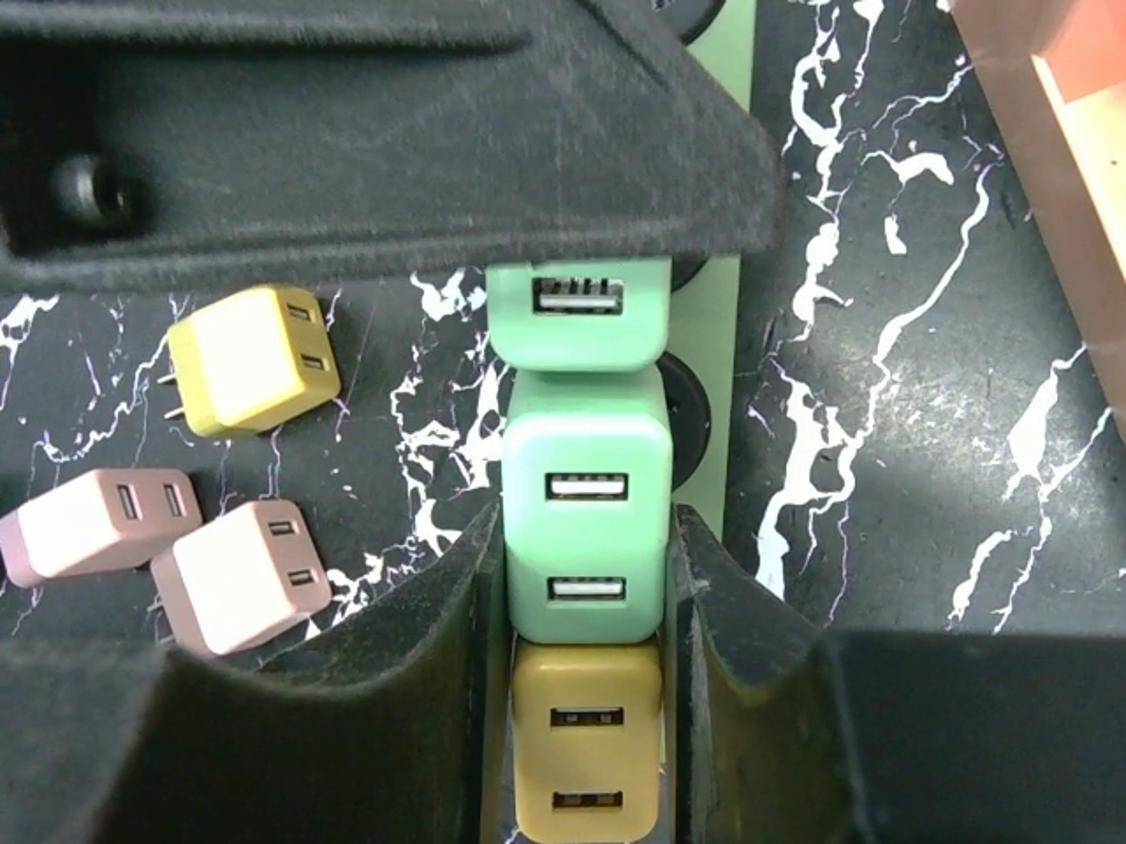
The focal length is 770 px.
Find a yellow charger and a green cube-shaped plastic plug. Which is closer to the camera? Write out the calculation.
Yellow charger: pixel (255, 377), depth ≈ 24.3 cm
Green cube-shaped plastic plug: pixel (586, 440), depth ≈ 11.3 cm
Depths: 11.3 < 24.3
Answer: green cube-shaped plastic plug
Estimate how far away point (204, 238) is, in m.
0.080
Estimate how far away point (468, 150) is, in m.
0.082
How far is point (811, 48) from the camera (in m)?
0.222
